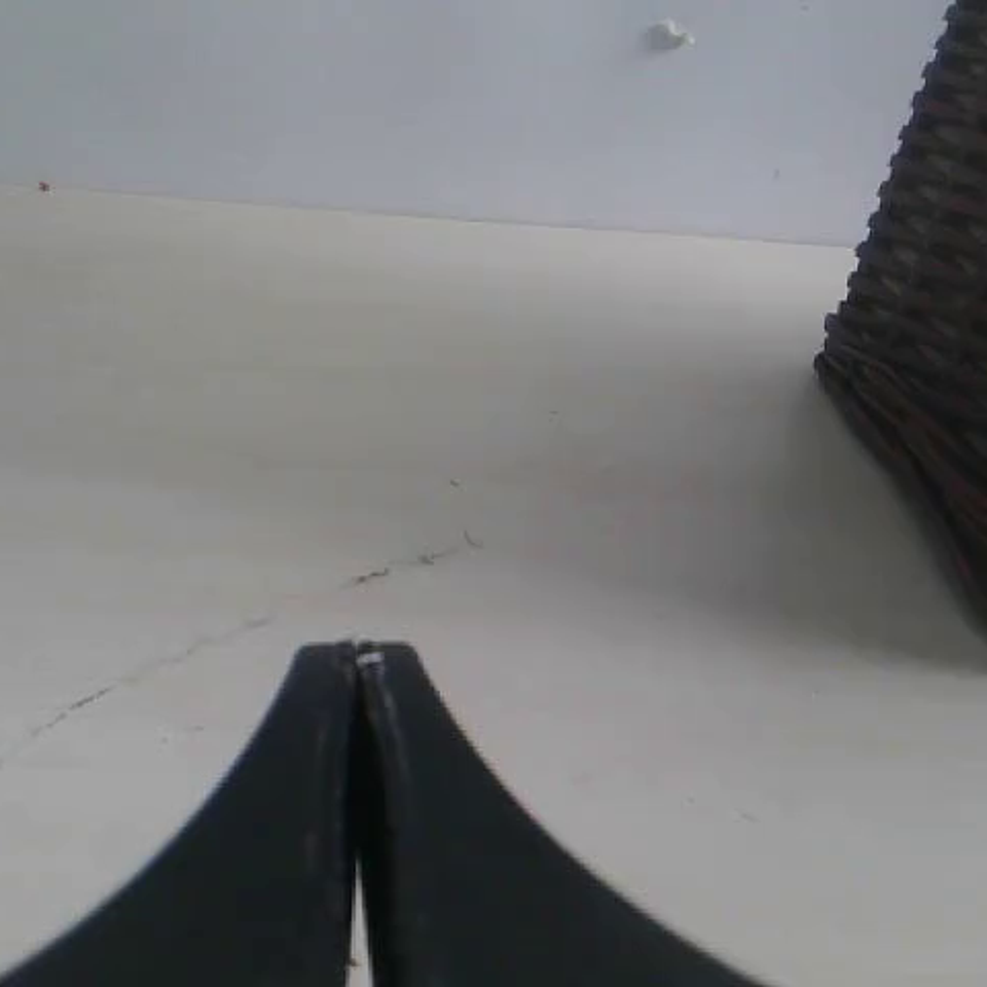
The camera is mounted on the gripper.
**Question:** How far ahead along the tool axis is the basket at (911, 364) from the TCP?
**Answer:** 326 millimeters

**Question:** lateral delta fingertips to the basket
**Answer:** 242 millimeters right

